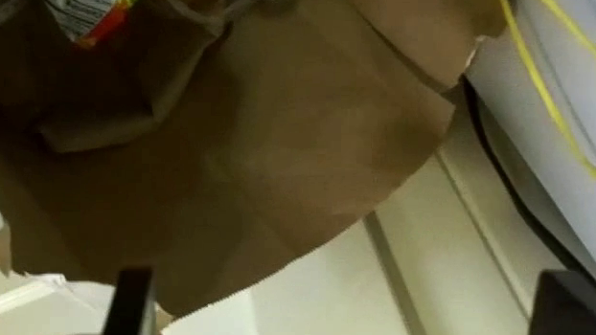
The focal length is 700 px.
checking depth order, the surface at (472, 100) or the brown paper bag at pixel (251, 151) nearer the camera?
The brown paper bag at pixel (251, 151)
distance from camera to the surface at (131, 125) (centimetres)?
43.6 cm
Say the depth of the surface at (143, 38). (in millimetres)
443 mm
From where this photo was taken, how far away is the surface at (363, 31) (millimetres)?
440 mm
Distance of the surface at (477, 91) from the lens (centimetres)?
48.8 cm
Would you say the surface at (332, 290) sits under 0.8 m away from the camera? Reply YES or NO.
YES
